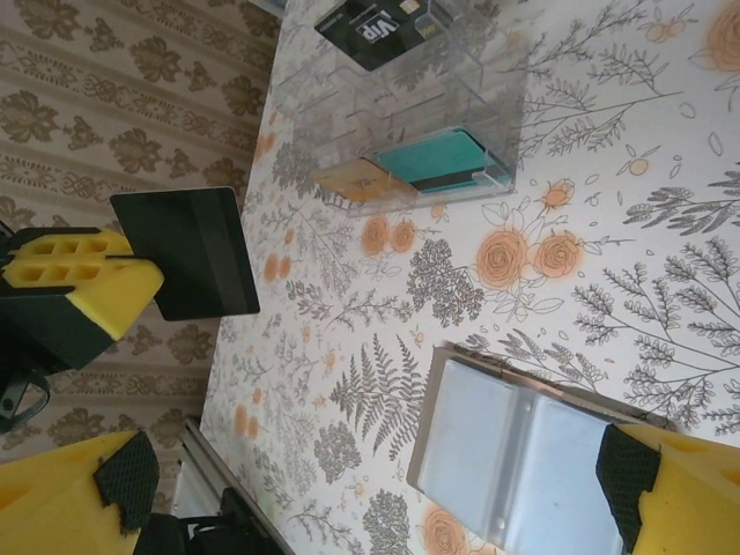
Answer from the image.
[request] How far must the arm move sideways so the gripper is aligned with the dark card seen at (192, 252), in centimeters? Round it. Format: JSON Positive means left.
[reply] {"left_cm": 9}
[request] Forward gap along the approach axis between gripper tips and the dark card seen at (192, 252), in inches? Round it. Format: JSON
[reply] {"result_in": 5}
